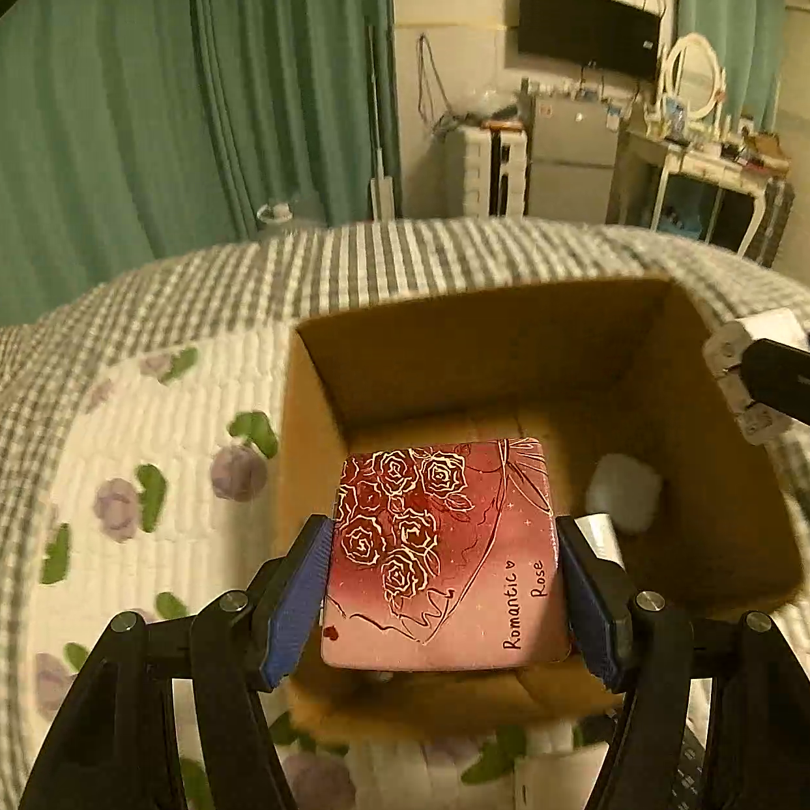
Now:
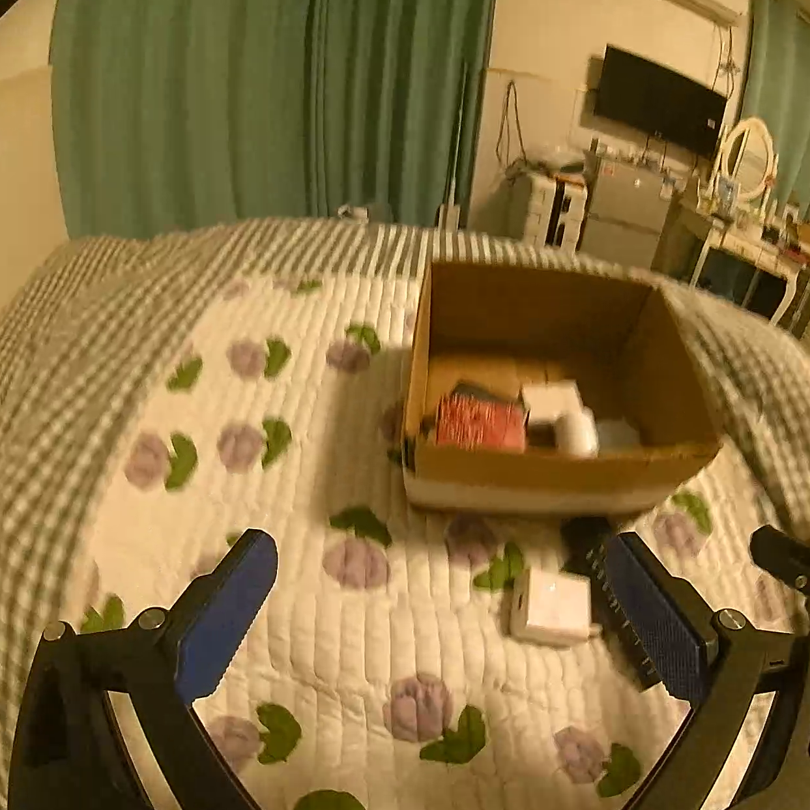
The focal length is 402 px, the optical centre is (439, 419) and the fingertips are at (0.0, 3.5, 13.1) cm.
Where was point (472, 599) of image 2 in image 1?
[463, 794]
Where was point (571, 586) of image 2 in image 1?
[591, 762]
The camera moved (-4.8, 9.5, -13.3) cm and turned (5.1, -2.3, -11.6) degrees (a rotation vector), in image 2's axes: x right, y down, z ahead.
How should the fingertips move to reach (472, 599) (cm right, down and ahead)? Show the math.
Match in image 1: (463, 794)
Lens distortion: too large to triangulate
Estimated depth ≈ 26.1 cm
Right of the camera ≈ 2.3 cm
Down from the camera ≈ 12.6 cm
From the fingertips = (right, down, depth) − fingertips = (2.3, 12.6, 26.1) − (0.0, 3.5, 13.1) = (2.3, 9.1, 13.0) cm
Between the fingers? no
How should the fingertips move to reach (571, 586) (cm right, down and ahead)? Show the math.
Match in image 1: (591, 762)
Lens distortion: too large to triangulate
Estimated depth ≈ 26.1 cm
Right of the camera ≈ 9.5 cm
Down from the camera ≈ 12.0 cm
From the fingertips = (right, down, depth) − fingertips = (9.5, 12.0, 26.1) − (0.0, 3.5, 13.1) = (9.5, 8.5, 13.0) cm
Between the fingers? no
